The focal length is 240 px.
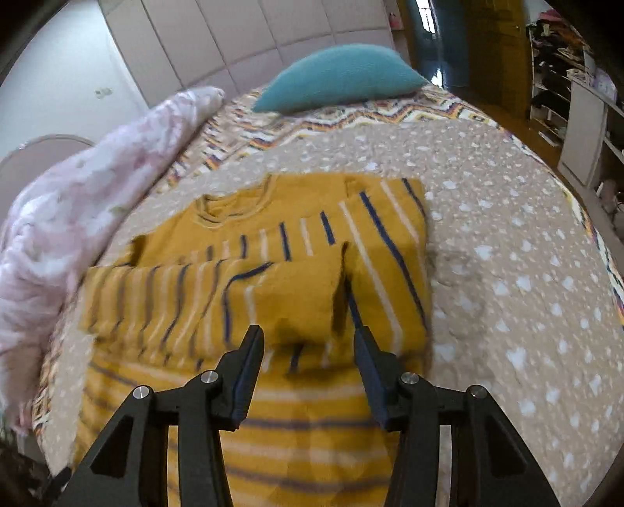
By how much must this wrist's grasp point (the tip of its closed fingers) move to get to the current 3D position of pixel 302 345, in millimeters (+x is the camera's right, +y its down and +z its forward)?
(-5, 13, 19)

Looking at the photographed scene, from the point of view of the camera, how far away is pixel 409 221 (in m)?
0.172

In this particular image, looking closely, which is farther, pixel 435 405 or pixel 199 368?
pixel 199 368

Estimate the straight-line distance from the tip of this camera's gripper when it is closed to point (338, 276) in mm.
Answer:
41

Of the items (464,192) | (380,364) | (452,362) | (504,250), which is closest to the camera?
(380,364)

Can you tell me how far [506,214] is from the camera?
17.4 centimetres

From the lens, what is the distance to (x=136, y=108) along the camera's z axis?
1.322 m

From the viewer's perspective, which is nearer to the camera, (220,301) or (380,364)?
(380,364)

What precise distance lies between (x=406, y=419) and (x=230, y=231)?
9.77 inches

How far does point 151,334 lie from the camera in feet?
0.623

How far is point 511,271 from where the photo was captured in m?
0.144

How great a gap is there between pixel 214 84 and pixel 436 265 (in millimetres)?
2101

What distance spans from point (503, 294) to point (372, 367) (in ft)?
0.441

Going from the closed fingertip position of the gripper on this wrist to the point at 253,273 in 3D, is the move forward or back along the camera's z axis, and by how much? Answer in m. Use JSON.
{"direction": "forward", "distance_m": 0.044}

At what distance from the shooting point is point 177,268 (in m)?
0.206

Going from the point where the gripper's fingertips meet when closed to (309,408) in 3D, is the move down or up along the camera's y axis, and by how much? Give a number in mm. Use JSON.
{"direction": "down", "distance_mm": 51}

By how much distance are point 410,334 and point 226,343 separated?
125 millimetres

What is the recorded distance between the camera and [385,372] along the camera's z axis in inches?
3.30

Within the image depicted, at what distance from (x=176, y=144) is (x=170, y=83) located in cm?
153.7

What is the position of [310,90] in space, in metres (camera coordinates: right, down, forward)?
(0.005, -0.410, 0.441)

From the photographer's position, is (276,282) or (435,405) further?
(276,282)

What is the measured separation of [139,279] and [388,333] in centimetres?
23.5

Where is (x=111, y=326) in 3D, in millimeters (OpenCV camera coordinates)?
(-216, 64, 192)

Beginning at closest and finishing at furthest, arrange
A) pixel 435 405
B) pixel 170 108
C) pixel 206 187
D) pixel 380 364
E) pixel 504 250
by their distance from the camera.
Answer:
pixel 435 405
pixel 380 364
pixel 504 250
pixel 206 187
pixel 170 108

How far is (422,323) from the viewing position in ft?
0.434

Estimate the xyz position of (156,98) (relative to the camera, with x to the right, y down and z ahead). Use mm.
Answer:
(-1332, -1501, 1391)

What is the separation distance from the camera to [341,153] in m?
0.311
